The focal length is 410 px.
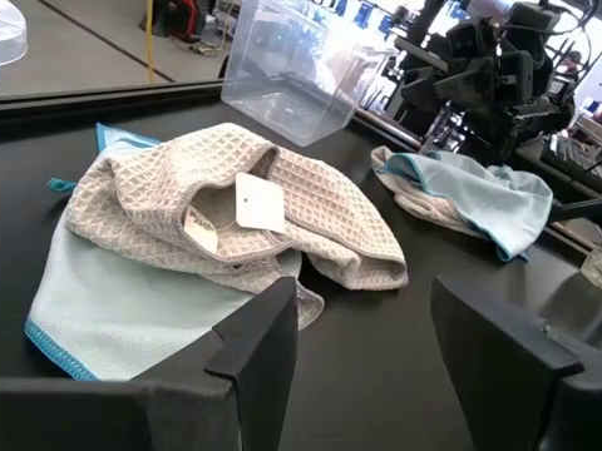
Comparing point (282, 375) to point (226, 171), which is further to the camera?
point (226, 171)

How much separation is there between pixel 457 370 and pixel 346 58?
1.528 ft

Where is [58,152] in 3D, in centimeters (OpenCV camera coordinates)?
(-19.0, -5.8, 33.0)

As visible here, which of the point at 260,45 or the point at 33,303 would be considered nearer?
the point at 33,303

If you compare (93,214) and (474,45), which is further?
(474,45)

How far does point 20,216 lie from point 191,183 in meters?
0.121

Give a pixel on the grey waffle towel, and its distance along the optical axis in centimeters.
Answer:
[235, 214], 25.6 centimeters

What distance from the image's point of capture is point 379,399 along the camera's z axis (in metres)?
0.256

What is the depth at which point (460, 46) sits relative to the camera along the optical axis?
0.525m

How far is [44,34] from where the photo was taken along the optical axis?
2.606 metres

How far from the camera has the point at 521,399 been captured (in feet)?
0.210

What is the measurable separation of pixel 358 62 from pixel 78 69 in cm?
245.0

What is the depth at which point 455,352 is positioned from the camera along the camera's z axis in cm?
8.8

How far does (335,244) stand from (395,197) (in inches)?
9.64

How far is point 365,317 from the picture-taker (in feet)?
1.030

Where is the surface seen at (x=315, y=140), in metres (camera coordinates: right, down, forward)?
(0.022, -0.122, 0.586)

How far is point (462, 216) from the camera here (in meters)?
0.517

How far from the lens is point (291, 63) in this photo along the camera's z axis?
1.673 feet
